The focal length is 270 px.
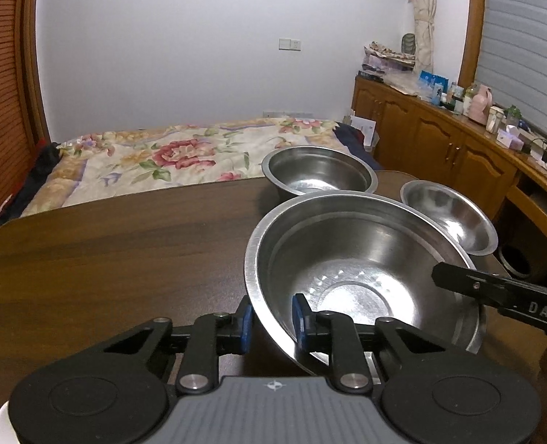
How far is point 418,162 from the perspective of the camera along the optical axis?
142.5 centimetres

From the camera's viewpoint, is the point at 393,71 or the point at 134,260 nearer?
the point at 134,260

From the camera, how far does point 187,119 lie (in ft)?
6.056

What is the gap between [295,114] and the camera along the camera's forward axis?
80.27 inches

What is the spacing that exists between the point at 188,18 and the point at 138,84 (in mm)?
577

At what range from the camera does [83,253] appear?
0.743ft

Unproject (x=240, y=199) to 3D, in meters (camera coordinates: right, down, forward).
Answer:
(-0.037, -0.026, 0.308)

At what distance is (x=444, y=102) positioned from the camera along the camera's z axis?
4.259 ft

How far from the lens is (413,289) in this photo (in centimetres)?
18.9

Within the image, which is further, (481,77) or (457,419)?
(481,77)

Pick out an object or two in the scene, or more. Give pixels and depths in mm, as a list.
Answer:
- floral cover [171, 157]: 975 mm
- deeper steel bowl [321, 168]: 334 mm
- large steel bowl [365, 248]: 213 mm
- dark wooden table [109, 262]: 221 mm
- flared steel bowl [448, 211]: 296 mm

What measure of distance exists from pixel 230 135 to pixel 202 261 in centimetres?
103.6

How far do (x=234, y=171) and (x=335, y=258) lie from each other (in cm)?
75.0

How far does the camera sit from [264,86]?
184.8cm

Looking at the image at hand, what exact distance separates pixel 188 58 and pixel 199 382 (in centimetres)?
199.3

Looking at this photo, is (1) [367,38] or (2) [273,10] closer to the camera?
(2) [273,10]

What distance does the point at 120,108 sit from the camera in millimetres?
1627

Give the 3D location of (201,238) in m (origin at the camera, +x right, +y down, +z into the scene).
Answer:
(-0.069, 0.015, 0.255)
